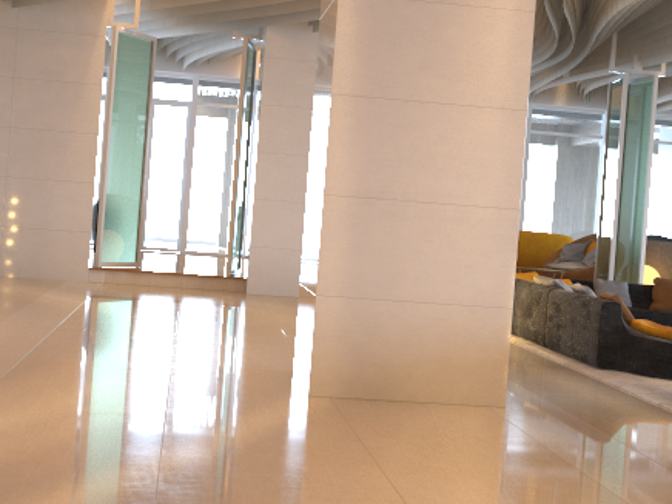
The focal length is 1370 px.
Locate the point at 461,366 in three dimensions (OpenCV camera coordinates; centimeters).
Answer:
(79, 71, 858)

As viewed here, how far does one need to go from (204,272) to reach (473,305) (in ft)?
35.3

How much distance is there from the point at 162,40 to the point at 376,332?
51.4ft

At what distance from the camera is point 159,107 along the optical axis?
25.4 metres

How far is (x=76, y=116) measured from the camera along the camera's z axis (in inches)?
708

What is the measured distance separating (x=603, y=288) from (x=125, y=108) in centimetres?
697

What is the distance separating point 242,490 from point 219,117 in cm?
2039

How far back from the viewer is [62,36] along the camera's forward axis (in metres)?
17.9

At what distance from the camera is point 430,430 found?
7450 millimetres

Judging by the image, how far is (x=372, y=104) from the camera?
27.8ft

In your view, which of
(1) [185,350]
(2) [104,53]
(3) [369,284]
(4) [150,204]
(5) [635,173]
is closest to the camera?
(3) [369,284]

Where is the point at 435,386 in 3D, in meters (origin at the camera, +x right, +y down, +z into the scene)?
(0.62, 0.84, 8.57)

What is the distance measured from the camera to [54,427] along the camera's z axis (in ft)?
21.9

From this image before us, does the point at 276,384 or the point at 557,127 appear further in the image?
the point at 557,127

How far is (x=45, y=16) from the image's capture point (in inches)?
704

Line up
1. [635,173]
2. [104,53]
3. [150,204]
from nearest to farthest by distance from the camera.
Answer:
1. [104,53]
2. [635,173]
3. [150,204]

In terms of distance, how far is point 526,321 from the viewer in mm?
13662

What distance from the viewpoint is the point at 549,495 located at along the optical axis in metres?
5.88

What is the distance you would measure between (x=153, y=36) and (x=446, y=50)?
12156 mm

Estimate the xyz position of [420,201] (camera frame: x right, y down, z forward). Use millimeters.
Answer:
(525, -318, 8517)

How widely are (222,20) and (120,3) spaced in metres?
1.78

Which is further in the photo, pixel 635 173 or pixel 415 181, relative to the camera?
pixel 635 173
